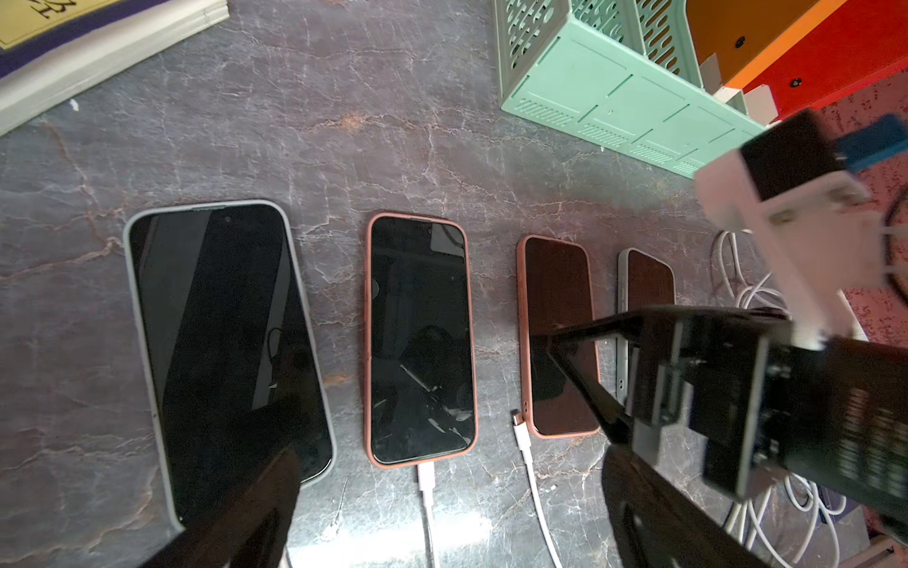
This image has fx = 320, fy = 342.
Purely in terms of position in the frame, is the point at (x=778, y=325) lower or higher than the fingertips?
higher
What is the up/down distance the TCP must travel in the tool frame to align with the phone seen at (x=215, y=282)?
up by 0.4in
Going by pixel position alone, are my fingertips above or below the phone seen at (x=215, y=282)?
below
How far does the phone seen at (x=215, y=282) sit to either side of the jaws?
left by 4.9in
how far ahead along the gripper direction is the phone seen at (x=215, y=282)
3.5in
